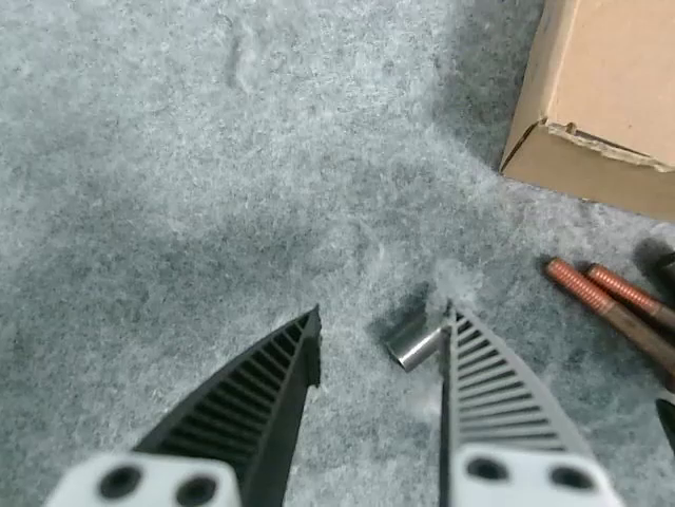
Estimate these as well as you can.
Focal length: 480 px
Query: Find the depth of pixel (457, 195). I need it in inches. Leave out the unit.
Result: 8.3
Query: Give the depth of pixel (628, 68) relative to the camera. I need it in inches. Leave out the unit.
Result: 8.7
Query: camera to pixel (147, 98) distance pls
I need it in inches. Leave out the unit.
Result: 9.0
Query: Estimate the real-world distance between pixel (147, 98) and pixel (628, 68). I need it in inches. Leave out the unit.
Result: 8.9
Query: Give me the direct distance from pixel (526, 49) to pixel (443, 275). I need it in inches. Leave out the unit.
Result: 4.6
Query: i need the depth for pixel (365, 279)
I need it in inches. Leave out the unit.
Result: 8.0
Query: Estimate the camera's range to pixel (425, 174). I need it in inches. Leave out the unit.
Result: 8.4
